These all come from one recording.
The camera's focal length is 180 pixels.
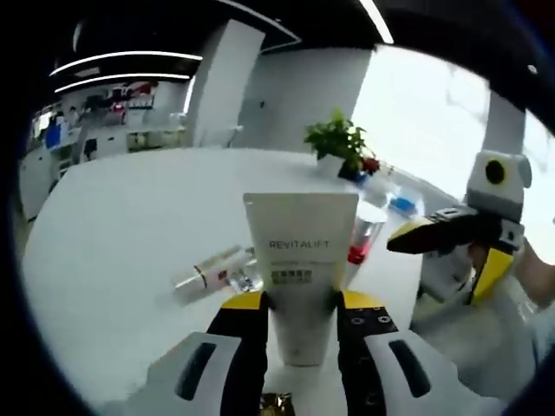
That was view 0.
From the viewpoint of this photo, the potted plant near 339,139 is 0.880 m away.
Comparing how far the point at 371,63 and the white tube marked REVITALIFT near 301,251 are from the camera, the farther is the point at 371,63.
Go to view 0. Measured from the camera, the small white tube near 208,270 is 0.213 m away.
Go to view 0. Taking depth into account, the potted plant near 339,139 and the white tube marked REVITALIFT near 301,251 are 0.919 m apart.
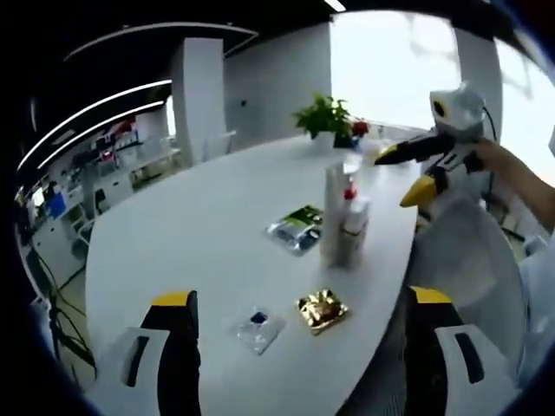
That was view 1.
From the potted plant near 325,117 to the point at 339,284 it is 0.951 m.
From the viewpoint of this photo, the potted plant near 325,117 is 0.950 m away.
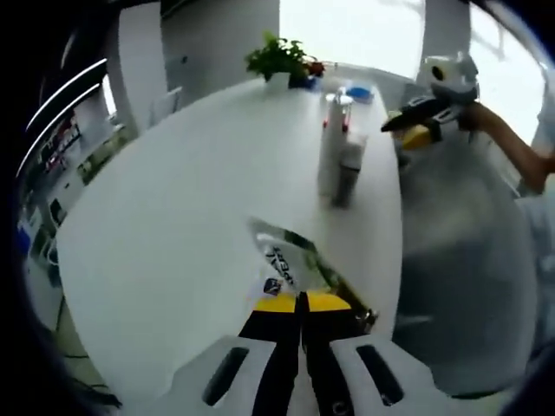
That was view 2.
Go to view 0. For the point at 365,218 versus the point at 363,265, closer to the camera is the point at 365,218.
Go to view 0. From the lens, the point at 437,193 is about 1.559 m away.
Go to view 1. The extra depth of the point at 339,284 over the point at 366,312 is 0.050 m.
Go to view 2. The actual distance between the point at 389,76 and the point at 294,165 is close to 2.020 m.
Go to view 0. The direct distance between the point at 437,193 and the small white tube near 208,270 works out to 2.158 m.
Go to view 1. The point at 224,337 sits 0.204 m from the camera.
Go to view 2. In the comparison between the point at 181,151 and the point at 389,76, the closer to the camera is the point at 181,151.
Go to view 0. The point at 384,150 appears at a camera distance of 1.914 m.
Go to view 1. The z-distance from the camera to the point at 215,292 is 0.273 m.
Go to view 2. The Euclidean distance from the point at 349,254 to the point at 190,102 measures 3.321 m.
